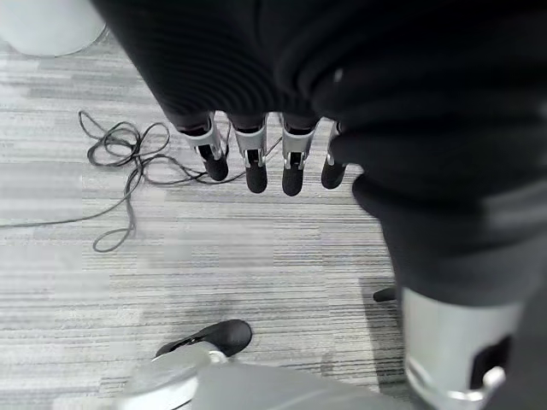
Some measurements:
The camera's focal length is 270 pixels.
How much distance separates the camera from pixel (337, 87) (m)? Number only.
0.061

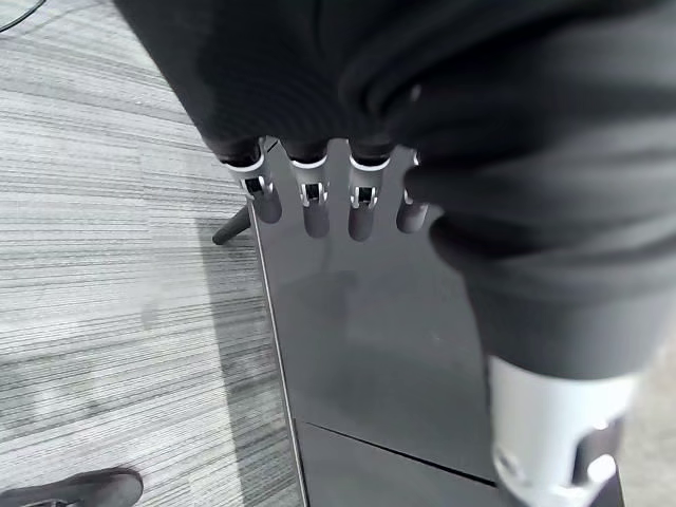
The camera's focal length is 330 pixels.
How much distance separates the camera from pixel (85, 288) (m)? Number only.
0.521

